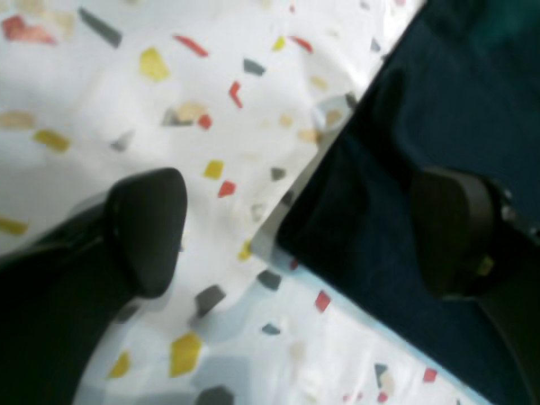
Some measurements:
closer to camera: the spot at (338,223) or the spot at (105,367)? the spot at (105,367)
Tell me how far into the scene the spot at (435,387) sits, measured from the camera. 148 millimeters
Estimate how far from the lens the spot at (285,274) is. 133 millimeters
If I'm looking through this camera, how far away is the spot at (361,74)? 155 millimeters
Which is farther out, the spot at (459,329) or the spot at (11,369)? the spot at (459,329)
